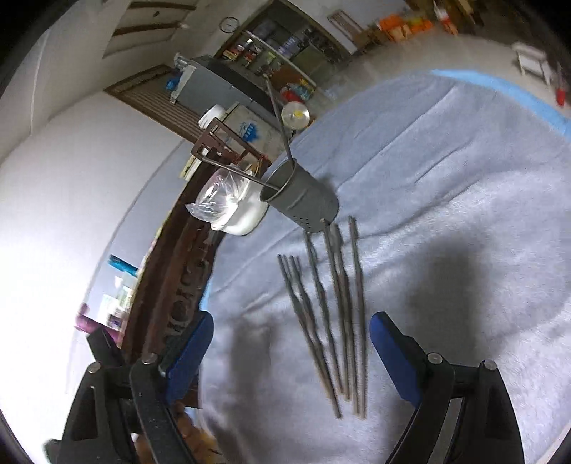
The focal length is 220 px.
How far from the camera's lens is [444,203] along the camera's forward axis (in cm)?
19.0

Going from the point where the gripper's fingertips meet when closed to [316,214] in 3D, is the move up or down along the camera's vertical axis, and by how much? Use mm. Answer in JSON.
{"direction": "up", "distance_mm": 90}

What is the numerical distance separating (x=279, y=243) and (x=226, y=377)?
0.269m

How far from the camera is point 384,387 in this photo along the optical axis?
159mm

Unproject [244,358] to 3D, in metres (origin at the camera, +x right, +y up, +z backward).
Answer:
(-0.074, -0.177, -0.328)

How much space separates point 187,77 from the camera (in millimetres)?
1865

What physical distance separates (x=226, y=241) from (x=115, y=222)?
1300 mm

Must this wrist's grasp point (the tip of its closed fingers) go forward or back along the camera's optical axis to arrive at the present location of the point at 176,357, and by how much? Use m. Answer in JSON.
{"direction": "back", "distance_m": 0.057}

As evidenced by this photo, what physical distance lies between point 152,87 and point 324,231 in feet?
10.984

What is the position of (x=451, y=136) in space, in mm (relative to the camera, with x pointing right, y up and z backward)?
(223, 158, -207)

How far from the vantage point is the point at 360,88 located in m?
1.985

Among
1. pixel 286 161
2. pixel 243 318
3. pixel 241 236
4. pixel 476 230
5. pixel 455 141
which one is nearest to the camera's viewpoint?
pixel 476 230

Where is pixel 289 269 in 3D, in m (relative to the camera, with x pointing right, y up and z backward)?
(0.000, -0.029, -0.351)

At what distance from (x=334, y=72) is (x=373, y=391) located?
4.816 meters

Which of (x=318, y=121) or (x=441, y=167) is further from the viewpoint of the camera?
(x=318, y=121)

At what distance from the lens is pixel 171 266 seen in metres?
0.560

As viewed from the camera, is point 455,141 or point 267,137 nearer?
point 455,141

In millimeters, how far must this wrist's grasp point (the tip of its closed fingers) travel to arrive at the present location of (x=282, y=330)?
185

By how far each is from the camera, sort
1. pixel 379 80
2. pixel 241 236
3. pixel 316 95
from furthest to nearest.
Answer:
1. pixel 316 95
2. pixel 379 80
3. pixel 241 236

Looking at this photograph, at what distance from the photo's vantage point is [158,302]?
495 mm

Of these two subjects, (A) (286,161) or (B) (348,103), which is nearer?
(A) (286,161)

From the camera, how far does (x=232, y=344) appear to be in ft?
1.225

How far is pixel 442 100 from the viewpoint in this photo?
0.769 ft

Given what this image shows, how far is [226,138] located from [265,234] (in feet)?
4.333

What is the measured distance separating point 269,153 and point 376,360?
6.915 ft

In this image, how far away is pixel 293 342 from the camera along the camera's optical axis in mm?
271

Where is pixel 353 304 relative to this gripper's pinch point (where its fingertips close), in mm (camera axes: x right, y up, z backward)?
(71, -23, -103)
